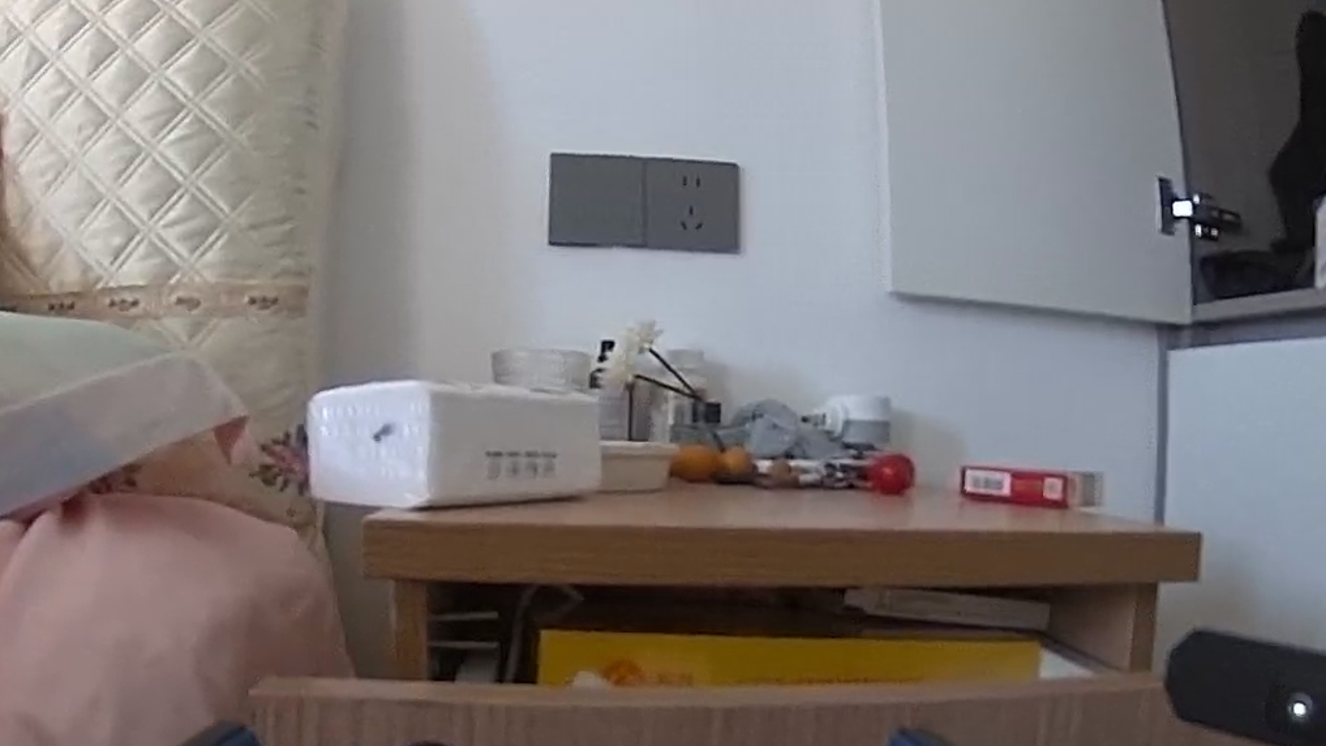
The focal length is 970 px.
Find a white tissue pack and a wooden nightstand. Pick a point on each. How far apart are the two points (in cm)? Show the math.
White tissue pack: at (383, 445), depth ≈ 44.5 cm
Wooden nightstand: at (1094, 567), depth ≈ 40.5 cm
Offset in the image plane ≈ 33.6 cm
Depth offset = 44.5 - 40.5 = 4.0 cm
Total distance = √(offset in the image plane² + depth offset²) = √(33.6² + 4.0²) = 33.8 cm
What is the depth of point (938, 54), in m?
0.810
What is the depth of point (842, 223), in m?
0.844
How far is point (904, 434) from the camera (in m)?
0.865
